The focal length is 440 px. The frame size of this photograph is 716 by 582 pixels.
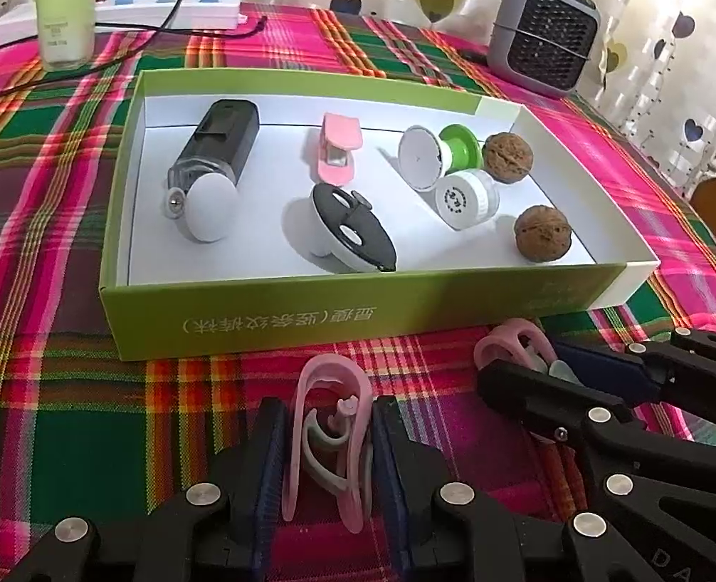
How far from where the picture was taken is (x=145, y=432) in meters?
0.113

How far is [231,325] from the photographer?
0.406ft

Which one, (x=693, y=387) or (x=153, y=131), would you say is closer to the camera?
(x=693, y=387)

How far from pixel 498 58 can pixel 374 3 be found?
199 millimetres

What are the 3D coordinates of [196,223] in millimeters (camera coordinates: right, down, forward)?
(-59, -25, 153)

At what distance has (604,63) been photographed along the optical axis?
553mm

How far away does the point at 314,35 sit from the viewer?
14.76 inches

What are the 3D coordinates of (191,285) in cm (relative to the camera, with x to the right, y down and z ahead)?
(-4.3, -0.2, 10.7)

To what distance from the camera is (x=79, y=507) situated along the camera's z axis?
9.3 centimetres

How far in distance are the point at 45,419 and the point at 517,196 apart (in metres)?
0.258

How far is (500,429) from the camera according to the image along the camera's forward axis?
145 mm

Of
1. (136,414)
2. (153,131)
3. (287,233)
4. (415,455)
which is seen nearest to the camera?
(415,455)

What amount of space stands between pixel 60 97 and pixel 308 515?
281mm

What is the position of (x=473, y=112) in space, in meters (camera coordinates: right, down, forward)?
(0.076, -0.116, 0.262)

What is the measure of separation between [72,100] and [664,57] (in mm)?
989

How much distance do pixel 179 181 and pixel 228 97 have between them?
0.075m

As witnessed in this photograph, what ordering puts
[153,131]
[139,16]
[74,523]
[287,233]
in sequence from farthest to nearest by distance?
1. [139,16]
2. [153,131]
3. [287,233]
4. [74,523]

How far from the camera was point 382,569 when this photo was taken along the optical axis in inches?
4.15

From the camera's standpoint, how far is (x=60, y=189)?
16.5 centimetres

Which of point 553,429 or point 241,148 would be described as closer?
point 553,429

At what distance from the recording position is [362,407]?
0.389ft

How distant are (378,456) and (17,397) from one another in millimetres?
112

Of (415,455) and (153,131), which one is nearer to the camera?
(415,455)
